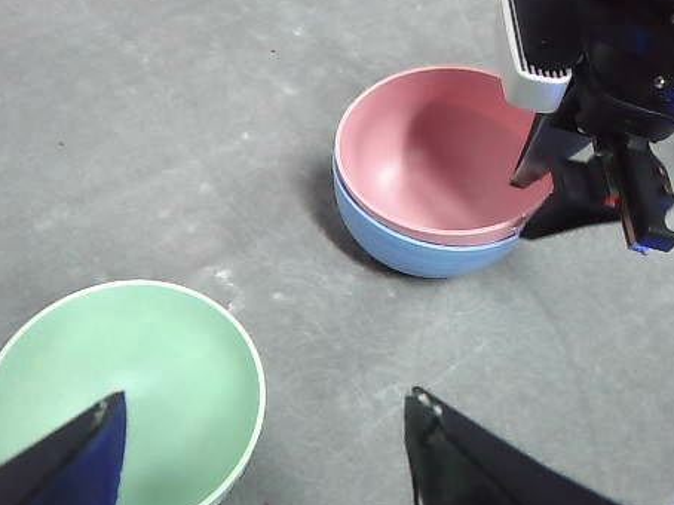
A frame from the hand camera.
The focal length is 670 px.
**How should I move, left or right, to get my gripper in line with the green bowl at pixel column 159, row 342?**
Left for the green bowl at pixel column 159, row 342.

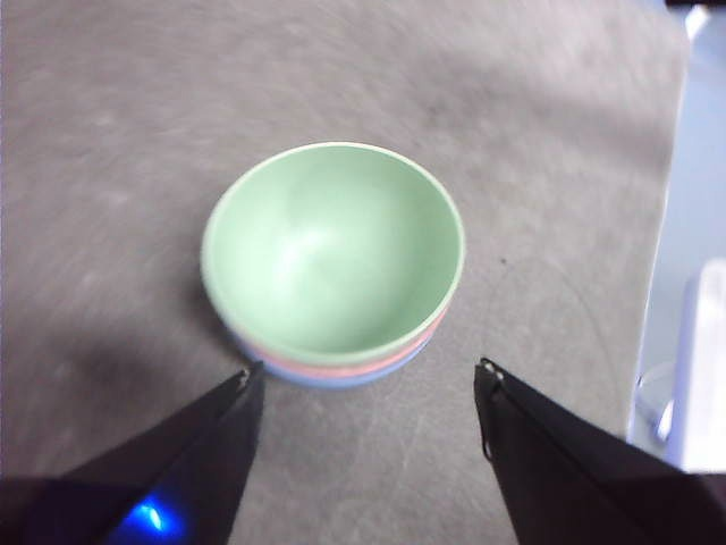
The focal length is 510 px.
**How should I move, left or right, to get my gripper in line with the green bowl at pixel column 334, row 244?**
Left for the green bowl at pixel column 334, row 244.

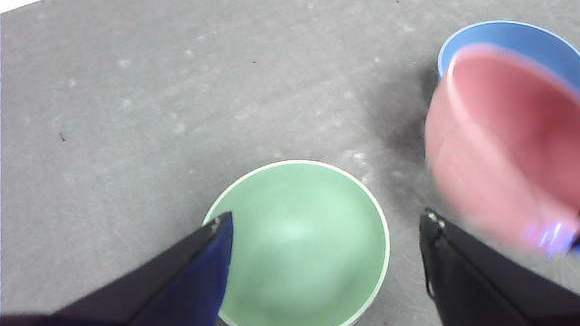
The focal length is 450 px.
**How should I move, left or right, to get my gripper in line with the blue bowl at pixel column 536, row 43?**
Right for the blue bowl at pixel column 536, row 43.

